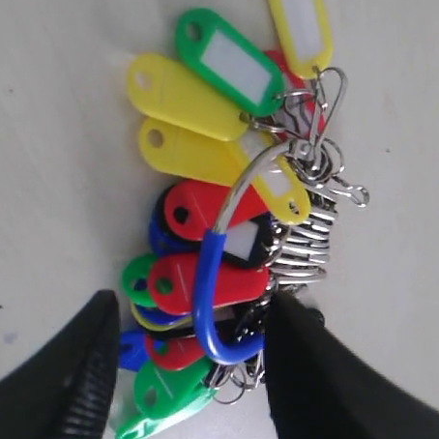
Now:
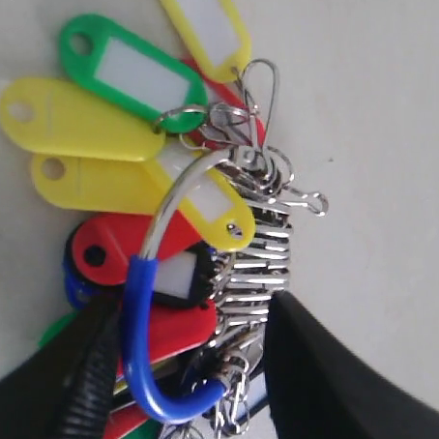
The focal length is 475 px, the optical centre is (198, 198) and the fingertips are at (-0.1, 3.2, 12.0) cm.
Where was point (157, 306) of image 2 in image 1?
[224, 261]
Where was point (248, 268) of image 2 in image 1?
[296, 242]
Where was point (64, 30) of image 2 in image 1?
[181, 18]
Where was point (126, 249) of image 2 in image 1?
[205, 214]
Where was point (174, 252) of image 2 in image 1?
[247, 217]
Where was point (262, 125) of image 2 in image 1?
[324, 122]
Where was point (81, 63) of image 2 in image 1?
[192, 47]
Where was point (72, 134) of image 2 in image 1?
[178, 106]
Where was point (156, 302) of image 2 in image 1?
[223, 258]
